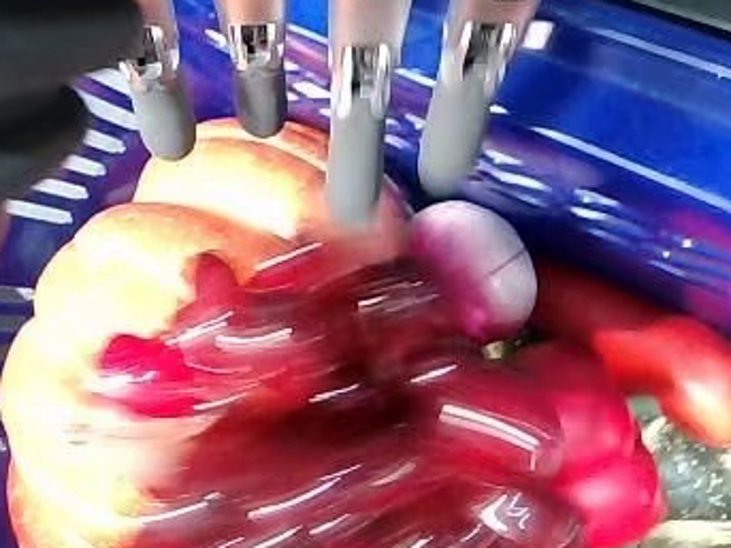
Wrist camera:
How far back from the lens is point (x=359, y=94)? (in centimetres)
14.2 centimetres
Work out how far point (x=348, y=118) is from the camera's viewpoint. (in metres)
0.149 metres
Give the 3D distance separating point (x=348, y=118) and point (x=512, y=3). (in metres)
0.043 metres
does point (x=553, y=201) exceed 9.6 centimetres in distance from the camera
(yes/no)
yes
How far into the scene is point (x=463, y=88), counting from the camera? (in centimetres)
13.9 centimetres
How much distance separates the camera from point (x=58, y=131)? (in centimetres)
5.9 centimetres
